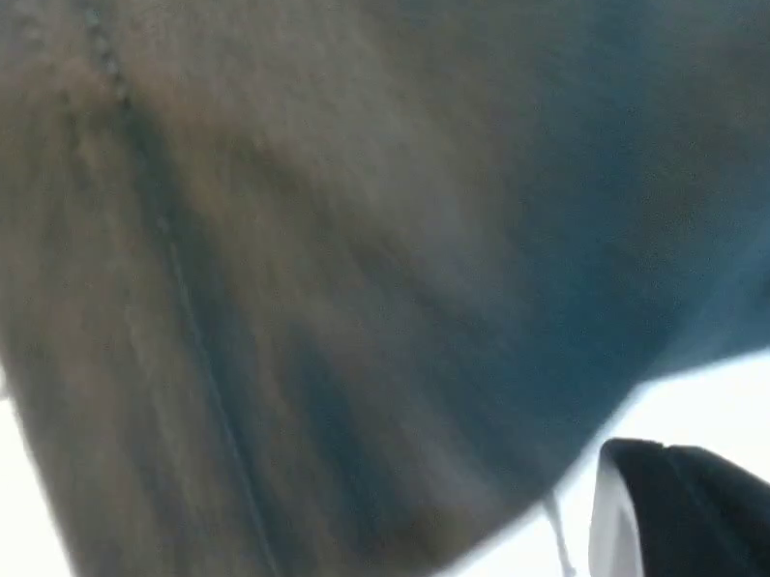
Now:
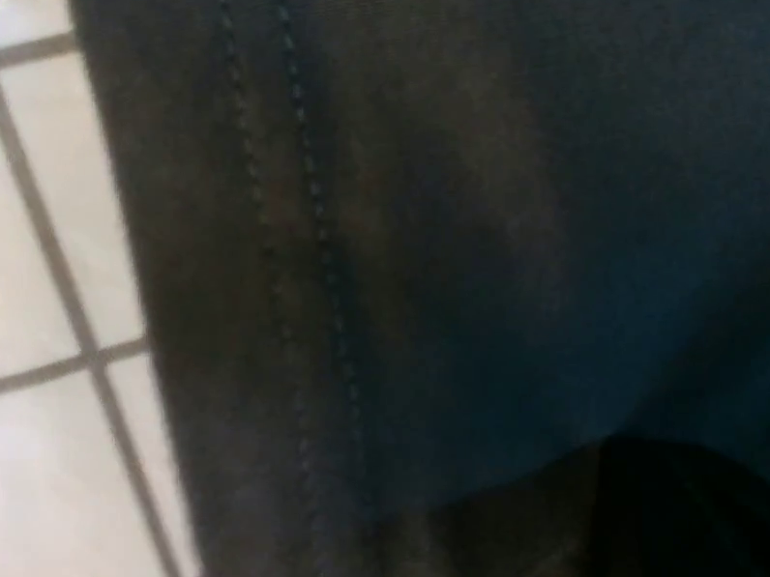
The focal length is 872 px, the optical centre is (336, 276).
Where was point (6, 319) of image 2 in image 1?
out of view
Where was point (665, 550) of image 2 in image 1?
on the gripper
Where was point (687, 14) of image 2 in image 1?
out of view
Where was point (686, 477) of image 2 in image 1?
on the gripper
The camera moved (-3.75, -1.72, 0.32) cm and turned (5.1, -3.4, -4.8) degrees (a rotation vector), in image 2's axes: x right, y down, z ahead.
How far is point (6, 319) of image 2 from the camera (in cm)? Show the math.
In image 1: out of view, so can't triangulate
Depth by eye ~ 10.8 cm
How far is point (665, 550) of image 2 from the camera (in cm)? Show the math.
In image 1: it moves with the camera, so can't triangulate
Depth by eye ~ 9.1 cm
